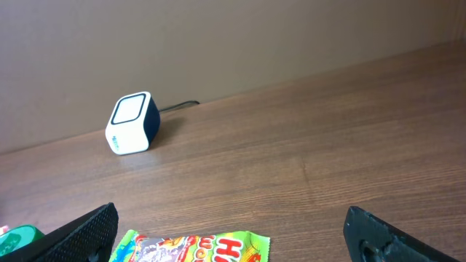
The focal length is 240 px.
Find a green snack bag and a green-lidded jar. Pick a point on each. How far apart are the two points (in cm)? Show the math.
Green snack bag: pixel (240, 246), depth ≈ 23.6 cm
Green-lidded jar: pixel (23, 235), depth ≈ 24.1 cm
Difference in the image plane ≈ 22.3 cm
Depth difference = 24.1 − 23.6 = 0.5 cm
Total distance = √(difference in the image plane² + depth difference²) = √(22.3² + 0.5²) = 22.3 cm
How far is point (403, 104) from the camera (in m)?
0.391
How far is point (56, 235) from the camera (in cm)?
6.6
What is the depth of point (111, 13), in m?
0.511
